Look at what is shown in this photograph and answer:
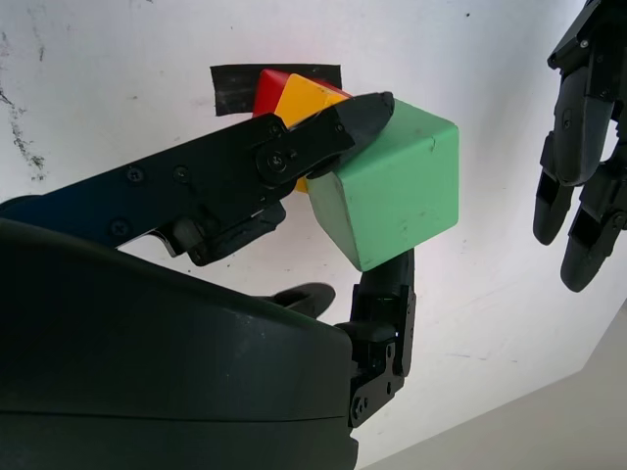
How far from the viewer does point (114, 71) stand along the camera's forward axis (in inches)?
8.16

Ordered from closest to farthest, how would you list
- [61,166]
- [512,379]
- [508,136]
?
1. [61,166]
2. [508,136]
3. [512,379]

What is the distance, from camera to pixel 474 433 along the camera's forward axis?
0.876m

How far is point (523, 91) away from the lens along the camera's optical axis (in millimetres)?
346

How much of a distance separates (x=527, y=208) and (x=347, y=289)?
0.802 ft

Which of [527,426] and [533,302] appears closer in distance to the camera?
[533,302]

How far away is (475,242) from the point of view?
44.5cm

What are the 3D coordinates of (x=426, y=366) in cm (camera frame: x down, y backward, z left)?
(19.2, -56.5, -15.4)

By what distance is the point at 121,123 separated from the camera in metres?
0.223

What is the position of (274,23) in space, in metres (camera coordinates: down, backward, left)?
(-0.127, -0.228, 0.028)

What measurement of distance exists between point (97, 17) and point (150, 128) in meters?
0.061

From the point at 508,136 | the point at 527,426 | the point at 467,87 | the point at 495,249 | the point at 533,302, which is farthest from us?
the point at 527,426

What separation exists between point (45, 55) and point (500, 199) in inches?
15.99

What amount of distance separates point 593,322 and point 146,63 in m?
0.910

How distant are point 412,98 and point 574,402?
3.899ft

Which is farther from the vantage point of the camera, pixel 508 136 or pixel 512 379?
pixel 512 379

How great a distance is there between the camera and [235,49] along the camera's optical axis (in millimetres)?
226

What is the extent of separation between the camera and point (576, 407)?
1.094m

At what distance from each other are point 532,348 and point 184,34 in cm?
75.5

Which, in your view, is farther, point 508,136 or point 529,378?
point 529,378

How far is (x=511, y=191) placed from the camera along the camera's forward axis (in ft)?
1.378

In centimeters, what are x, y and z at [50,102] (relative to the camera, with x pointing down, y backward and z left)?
(-7.1, -20.3, 14.5)

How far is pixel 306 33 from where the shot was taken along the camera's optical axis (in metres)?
0.239
